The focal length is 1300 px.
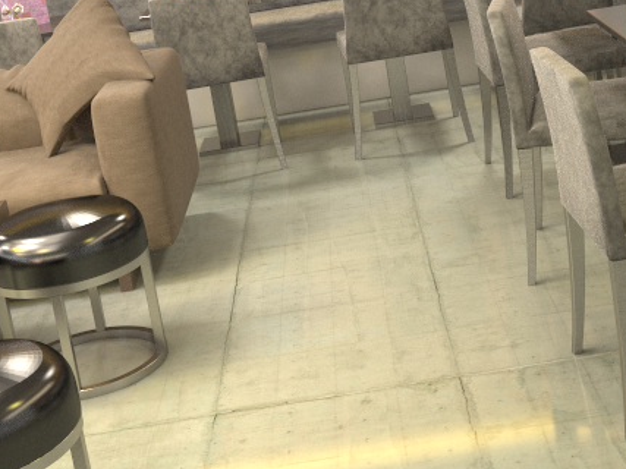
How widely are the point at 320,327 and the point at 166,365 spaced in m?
0.42

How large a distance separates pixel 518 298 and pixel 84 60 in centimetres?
160

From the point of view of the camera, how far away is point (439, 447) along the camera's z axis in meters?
2.83

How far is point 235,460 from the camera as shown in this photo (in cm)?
293

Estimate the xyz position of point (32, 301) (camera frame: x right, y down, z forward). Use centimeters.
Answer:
(-88, 20, 417)

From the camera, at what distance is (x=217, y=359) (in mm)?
3478

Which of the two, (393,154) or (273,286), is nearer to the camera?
(273,286)

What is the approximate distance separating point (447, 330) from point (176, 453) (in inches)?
31.5

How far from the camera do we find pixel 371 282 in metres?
3.83

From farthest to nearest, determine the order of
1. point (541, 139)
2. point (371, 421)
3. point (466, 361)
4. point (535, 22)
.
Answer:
point (535, 22) → point (541, 139) → point (466, 361) → point (371, 421)

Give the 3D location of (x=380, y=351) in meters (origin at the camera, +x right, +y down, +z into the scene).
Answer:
(0.17, 0.29, 3.36)

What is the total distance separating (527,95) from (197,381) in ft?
3.79

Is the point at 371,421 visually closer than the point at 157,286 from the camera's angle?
Yes

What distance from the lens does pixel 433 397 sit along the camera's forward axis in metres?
3.06

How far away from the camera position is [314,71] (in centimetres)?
606

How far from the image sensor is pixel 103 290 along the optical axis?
4.15m

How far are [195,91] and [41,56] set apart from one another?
1.87 meters

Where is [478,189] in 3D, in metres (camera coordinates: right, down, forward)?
(0.57, -0.16, 4.50)

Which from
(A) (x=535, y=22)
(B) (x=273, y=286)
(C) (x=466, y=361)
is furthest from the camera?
(A) (x=535, y=22)

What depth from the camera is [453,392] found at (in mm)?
3069

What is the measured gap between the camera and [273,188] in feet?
16.2

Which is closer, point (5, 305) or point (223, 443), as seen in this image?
point (223, 443)

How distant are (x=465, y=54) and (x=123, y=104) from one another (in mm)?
2552
